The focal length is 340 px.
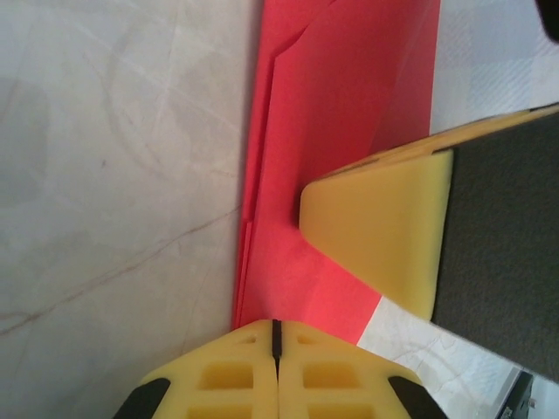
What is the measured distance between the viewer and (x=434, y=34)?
0.132m

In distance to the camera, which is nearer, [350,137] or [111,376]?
[111,376]

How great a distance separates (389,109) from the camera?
0.387 ft

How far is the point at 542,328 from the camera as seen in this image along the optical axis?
61mm

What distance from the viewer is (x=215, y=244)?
8.0 cm

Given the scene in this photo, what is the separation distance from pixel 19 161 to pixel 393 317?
14.3 centimetres

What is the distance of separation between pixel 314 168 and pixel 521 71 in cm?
21.2

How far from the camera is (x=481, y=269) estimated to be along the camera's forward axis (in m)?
0.064

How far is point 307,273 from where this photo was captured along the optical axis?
10.2cm

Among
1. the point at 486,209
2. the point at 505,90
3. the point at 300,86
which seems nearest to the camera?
the point at 486,209

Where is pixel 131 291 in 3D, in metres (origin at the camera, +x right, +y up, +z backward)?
(-0.028, -0.016, -0.068)

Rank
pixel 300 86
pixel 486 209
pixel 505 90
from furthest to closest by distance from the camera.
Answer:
pixel 505 90 → pixel 300 86 → pixel 486 209

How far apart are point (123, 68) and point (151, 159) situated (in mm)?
17

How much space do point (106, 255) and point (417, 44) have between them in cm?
12.5

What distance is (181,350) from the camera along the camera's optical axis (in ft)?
0.255

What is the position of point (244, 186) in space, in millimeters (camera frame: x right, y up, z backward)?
(-7, 6, -83)

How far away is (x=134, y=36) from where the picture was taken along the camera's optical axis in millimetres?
61

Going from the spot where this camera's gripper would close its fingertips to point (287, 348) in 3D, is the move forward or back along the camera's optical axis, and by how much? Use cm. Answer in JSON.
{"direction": "back", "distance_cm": 2.0}

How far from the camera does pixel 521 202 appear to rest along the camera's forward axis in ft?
0.193

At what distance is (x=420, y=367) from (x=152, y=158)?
176 mm

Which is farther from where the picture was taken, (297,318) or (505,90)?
(505,90)

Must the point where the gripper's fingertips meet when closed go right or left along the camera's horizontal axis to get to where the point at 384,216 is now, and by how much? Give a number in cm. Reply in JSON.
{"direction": "right", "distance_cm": 2.2}

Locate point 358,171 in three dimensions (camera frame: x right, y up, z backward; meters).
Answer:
(0.019, 0.009, -0.080)

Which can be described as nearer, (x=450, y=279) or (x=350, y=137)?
(x=450, y=279)

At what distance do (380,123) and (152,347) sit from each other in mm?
95

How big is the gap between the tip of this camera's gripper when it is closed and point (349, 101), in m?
0.072

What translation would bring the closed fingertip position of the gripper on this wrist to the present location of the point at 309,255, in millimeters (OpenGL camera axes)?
(10, 22, -9)
